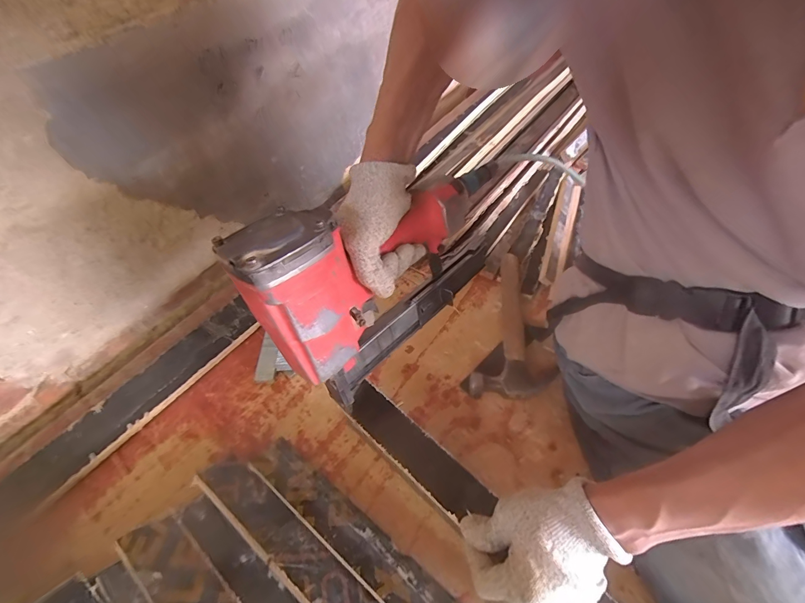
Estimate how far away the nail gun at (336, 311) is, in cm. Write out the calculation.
Opposite edges: (213, 241), (495, 175)
Physical size ~ 31.4 cm
Size in the image = sqrt((495 - 213)**2 + (241 - 175)**2) = 290 px
Focal length ~ 370 px
Depth = focal length * physical size / size in the image = 370 * 31.4 / 290 = 40.1 cm
